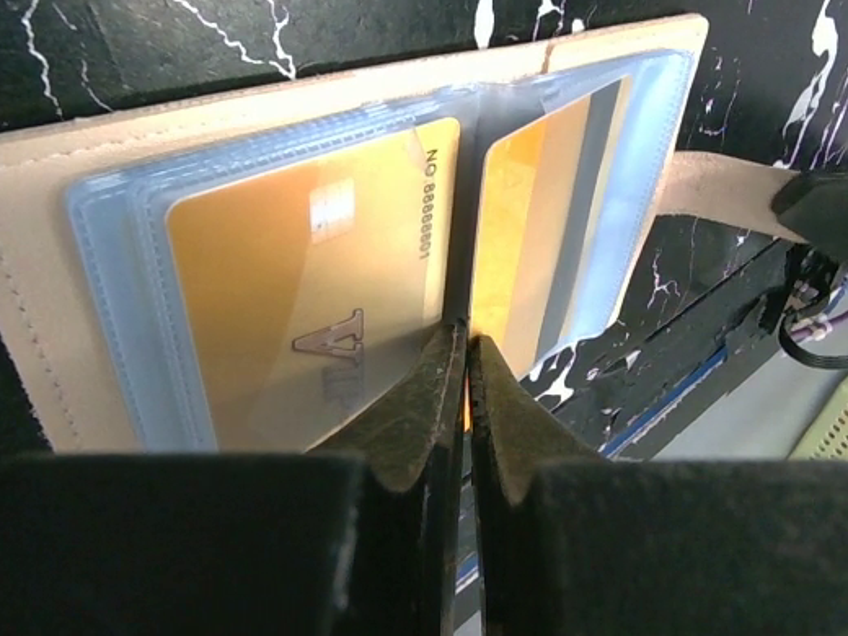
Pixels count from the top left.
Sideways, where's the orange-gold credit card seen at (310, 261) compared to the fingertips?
Roughly 26 millimetres left for the orange-gold credit card seen at (310, 261).
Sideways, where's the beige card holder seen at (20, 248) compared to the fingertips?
Roughly 56 millimetres left for the beige card holder seen at (20, 248).
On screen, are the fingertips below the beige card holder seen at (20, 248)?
Yes.
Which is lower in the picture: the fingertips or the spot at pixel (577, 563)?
The spot at pixel (577, 563) is lower in the picture.
